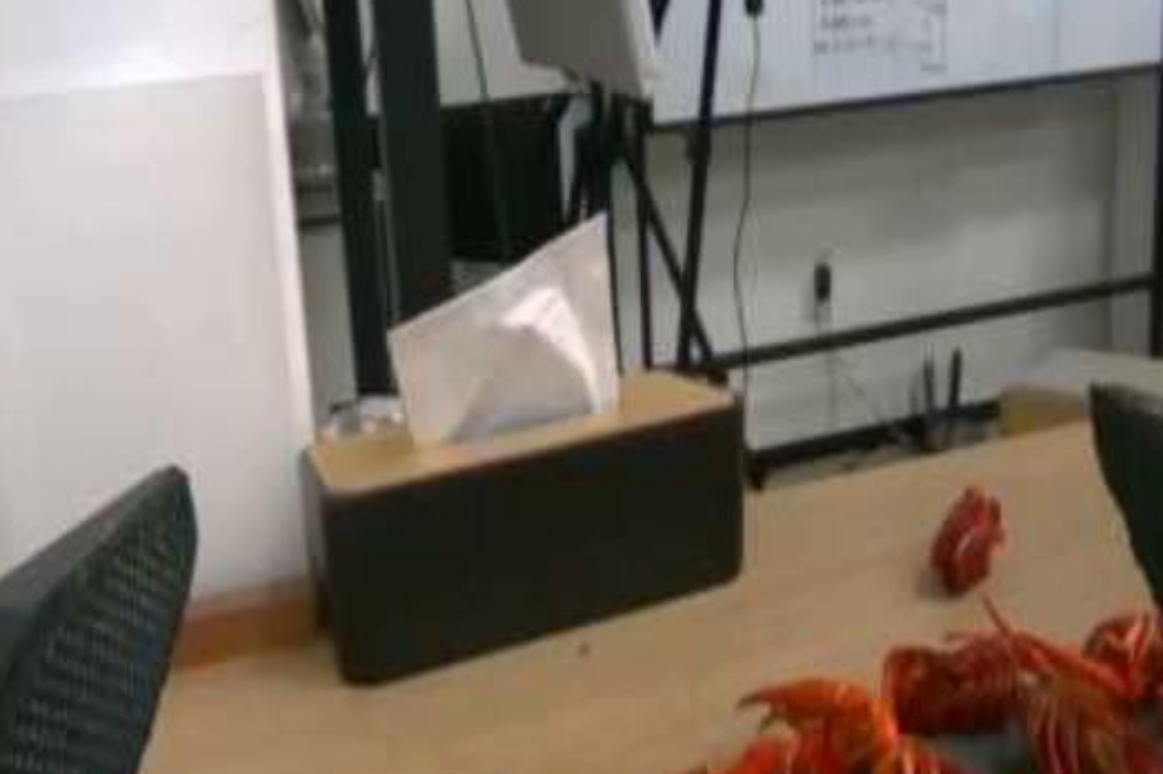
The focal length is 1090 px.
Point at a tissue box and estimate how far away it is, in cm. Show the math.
Position in the image: (454, 552)
Edge pixels: (313, 569), (742, 480)
Apparent span = sqrt((742 - 313)^2 + (569 - 480)^2) = 438 px
Real span ≈ 22.9 cm
Depth = focal length * real span / apparent span = 1090 * 22.9 / 438 = 57.0 cm
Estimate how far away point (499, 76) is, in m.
2.37
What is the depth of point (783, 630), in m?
0.55
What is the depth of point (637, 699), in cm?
50.3
